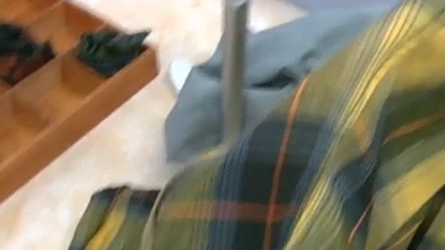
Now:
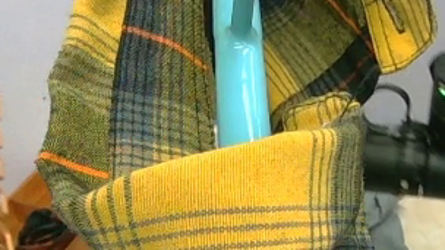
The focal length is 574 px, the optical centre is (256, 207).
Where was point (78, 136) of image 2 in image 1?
moved
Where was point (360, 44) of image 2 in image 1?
moved
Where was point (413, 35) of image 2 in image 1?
moved
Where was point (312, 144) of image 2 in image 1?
moved
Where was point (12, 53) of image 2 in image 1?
out of view
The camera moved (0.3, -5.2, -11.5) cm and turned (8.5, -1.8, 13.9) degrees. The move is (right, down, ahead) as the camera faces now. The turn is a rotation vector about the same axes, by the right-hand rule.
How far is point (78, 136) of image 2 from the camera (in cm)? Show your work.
Same point in image 1: it moved, so can't triangulate
Estimated depth: about 13.8 cm
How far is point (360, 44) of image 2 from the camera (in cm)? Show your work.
Same point in image 1: it moved, so can't triangulate
Estimated depth: about 16.4 cm
